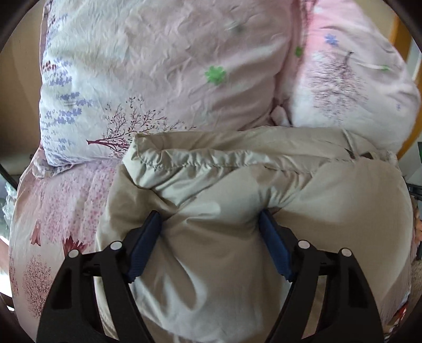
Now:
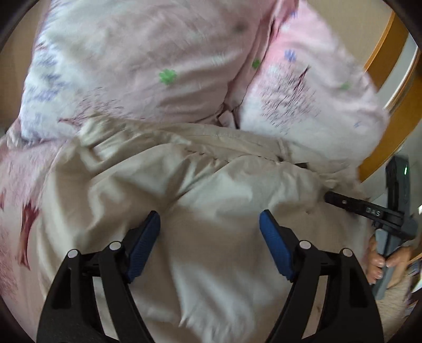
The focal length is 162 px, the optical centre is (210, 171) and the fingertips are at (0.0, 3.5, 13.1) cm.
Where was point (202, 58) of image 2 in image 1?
[248, 50]
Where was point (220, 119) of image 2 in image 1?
[272, 116]
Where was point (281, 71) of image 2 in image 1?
[325, 58]
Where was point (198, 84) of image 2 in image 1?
[250, 80]
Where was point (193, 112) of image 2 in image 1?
[249, 112]
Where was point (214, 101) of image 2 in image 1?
[266, 97]
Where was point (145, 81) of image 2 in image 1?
[189, 84]
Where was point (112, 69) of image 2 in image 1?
[145, 74]
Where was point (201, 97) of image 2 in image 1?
[254, 95]
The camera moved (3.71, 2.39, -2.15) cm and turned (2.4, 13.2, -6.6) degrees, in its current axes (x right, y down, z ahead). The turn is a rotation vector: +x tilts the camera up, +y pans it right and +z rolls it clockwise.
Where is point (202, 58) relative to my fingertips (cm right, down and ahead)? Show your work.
Match in image 1: (248, 50)
Lens distortion: too large to triangulate
Estimated depth ≈ 18.6 cm
Right of the camera ≈ -1.1 cm
Down from the camera ≈ -15.9 cm
From the fingertips = (right, down, depth) − fingertips = (-1.1, -15.9, 18.6) − (0.0, 3.5, 13.1) = (-1.1, -19.4, 5.5) cm
Would closing now pinch that exact spot? no
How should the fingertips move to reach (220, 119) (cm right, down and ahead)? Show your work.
Match in image 1: (272, 116)
Lens distortion: too large to triangulate
Estimated depth ≈ 29.0 cm
Right of the camera ≈ 1.8 cm
Down from the camera ≈ -9.8 cm
From the fingertips = (right, down, depth) − fingertips = (1.8, -9.8, 29.0) − (0.0, 3.5, 13.1) = (1.8, -13.3, 15.9) cm
Would closing now pinch that exact spot? no
